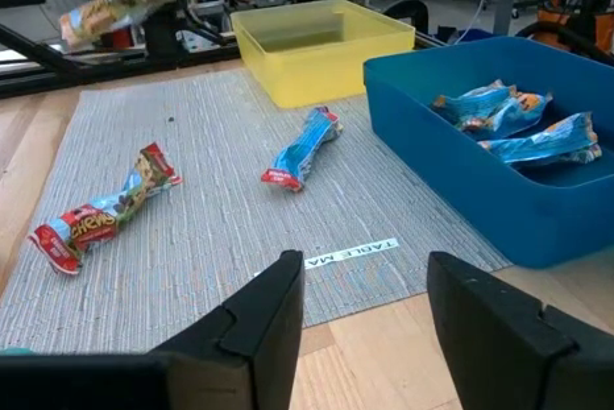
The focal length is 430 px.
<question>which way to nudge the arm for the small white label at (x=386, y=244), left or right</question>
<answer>right</answer>
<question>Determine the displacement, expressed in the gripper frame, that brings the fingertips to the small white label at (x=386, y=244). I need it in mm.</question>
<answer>right by 31 millimeters / down by 79 millimeters / forward by 169 millimeters</answer>
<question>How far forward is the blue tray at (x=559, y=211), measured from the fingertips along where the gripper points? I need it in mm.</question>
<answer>120 millimeters</answer>
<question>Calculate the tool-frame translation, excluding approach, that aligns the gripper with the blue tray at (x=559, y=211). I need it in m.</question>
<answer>right by 0.117 meters / down by 0.034 meters</answer>
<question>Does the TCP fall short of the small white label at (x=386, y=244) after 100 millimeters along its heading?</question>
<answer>yes</answer>
